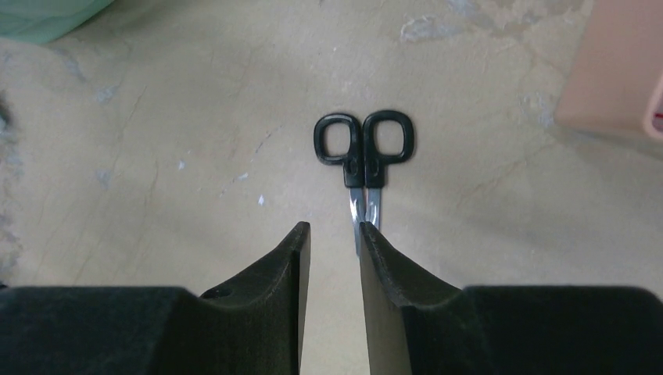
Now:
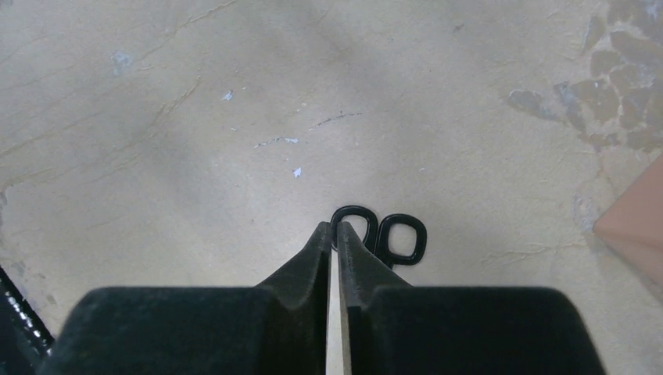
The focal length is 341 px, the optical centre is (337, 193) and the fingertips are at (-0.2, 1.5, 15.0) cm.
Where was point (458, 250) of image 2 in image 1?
[429, 204]
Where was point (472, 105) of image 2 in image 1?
[371, 63]
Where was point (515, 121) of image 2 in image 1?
[420, 55]
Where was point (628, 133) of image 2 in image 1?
[545, 2]
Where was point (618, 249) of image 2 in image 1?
[594, 130]
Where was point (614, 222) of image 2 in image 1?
[576, 103]
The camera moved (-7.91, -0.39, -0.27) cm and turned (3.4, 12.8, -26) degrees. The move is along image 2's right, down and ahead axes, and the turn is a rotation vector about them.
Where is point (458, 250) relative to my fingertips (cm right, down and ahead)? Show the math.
Match in image 1: (429, 204)
Lens distortion: small
With the camera's turn undone = (429, 204) rotated by (-3.4, -12.8, 26) degrees = (335, 245)
Shift in x = 335 - 458 = -123 px
Pixels from centre = 335 - 337 = -2 px
Depth = (focal length * move right - pixels from centre * move ahead) / shift = (341 * (-7.91) - (-2) * (-0.27)) / (-123) = (-2697.31 - 0.54) / (-123) = -2697.85 / (-123) = 21.9 cm
Right of the camera = (x - centre x) * depth / focal length = (458 - 337) * 21.9 / 341 = 7.8 cm
Down from the camera = (y - centre y) * depth / focal length = (250 - 193) * 21.9 / 341 = 3.7 cm
From the fingertips = (right, down, depth) - fingertips = (7.8, 3.7, 21.9) - (-0.2, 1.5, 15.0) = (8.0, 2.2, 6.9) cm
Would closing now pinch that exact spot? no
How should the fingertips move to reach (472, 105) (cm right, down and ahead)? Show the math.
Match in image 1: (371, 63)
Lens distortion: small
With the camera's turn undone = (371, 63) rotated by (-3.4, -12.8, 26) degrees = (345, 97)
Shift in x = 345 - 472 = -127 px
Pixels from centre = 345 - 337 = 8 px
Depth = (focal length * move right - pixels from centre * move ahead) / shift = (341 * (-7.91) - 8 * (-0.27)) / (-127) = (-2697.31 - (-2.16)) / (-127) = -2695.15 / (-127) = 21.2 cm
Right of the camera = (x - centre x) * depth / focal length = (472 - 337) * 21.2 / 341 = 8.4 cm
Down from the camera = (y - centre y) * depth / focal length = (105 - 193) * 21.2 / 341 = -5.5 cm
From the fingertips = (right, down, depth) - fingertips = (8.4, -5.5, 21.2) - (-0.2, 1.5, 15.0) = (8.6, -7.0, 6.2) cm
Would closing now pinch that exact spot? no
